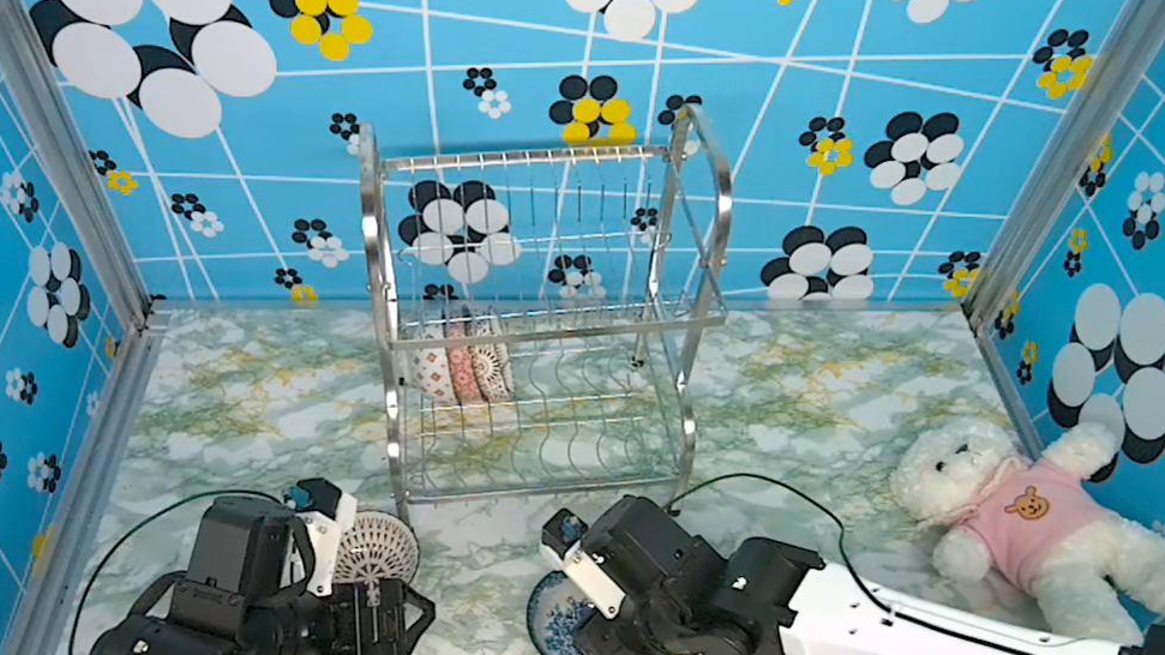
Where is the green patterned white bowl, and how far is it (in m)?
(431, 364), 0.988 m
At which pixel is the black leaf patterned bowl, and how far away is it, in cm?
(467, 388), 100.2 cm
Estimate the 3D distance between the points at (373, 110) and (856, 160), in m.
0.594
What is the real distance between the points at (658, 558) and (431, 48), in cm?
64.4
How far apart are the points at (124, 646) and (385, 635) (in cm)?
20.0
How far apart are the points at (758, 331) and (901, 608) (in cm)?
71.7
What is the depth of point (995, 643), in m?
0.491
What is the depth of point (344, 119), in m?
1.053
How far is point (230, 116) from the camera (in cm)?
105.1
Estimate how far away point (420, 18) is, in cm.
95.8
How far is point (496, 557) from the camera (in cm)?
98.7
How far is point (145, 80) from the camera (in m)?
1.006
